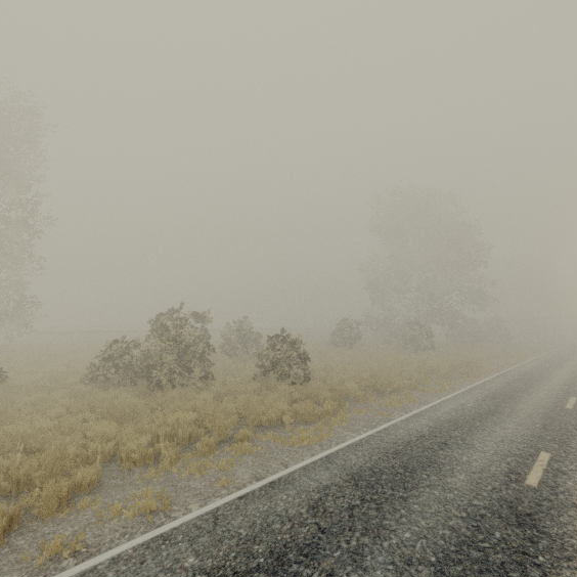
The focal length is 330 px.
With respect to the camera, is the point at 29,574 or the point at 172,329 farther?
the point at 172,329

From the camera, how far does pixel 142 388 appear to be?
12.3 m

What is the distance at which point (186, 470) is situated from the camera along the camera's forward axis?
22.5 feet

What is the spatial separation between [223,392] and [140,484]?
6.49m

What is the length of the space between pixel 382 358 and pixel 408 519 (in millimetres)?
19289

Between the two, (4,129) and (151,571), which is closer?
(151,571)

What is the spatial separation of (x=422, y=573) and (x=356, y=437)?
4.60 m

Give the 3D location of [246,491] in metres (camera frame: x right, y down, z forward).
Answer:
(-0.72, 3.53, 5.73)

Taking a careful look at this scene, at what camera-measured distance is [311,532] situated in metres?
4.52

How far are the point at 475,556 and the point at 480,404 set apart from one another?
852 centimetres

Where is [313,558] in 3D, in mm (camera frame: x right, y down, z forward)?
(317, 3313, 4020)

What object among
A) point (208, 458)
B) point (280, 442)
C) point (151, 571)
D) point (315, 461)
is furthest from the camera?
point (280, 442)

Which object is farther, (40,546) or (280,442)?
(280,442)

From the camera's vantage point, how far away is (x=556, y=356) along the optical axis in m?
26.6

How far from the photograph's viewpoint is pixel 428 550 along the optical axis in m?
4.09

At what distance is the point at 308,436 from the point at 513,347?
1202 inches

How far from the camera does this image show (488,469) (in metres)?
6.30

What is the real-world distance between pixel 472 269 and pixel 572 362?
13.0 m

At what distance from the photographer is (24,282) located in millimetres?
26217

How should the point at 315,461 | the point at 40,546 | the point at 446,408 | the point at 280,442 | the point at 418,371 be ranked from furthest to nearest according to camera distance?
the point at 418,371
the point at 446,408
the point at 280,442
the point at 315,461
the point at 40,546

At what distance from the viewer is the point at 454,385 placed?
15.6 meters

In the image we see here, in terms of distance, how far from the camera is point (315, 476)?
6.19m
